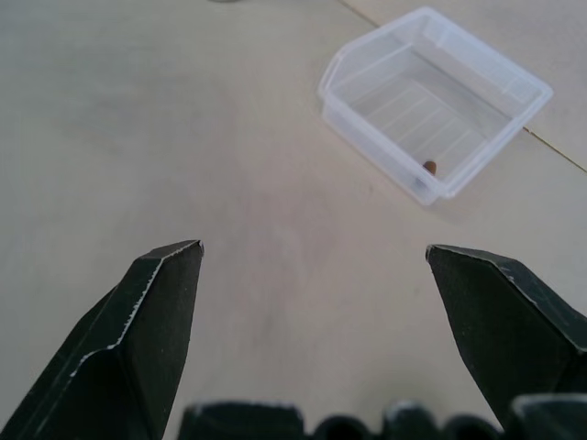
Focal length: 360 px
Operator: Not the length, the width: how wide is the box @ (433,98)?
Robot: Approx. 0.108 metres
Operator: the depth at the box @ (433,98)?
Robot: Approx. 0.278 metres
